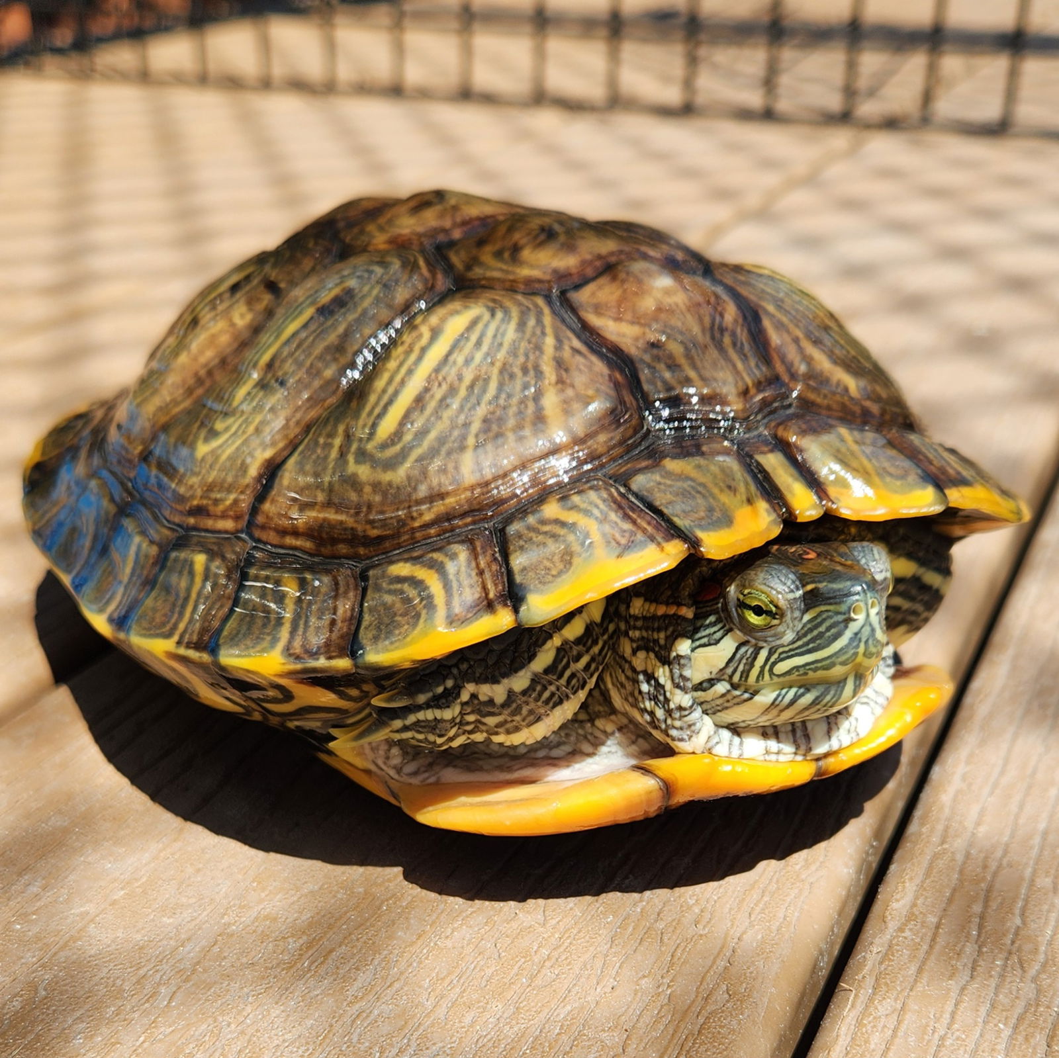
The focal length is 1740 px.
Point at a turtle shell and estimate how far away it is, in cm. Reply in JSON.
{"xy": [462, 444], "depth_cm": 26.3}
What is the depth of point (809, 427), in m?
0.271
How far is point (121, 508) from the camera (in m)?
0.288
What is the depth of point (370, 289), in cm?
28.4
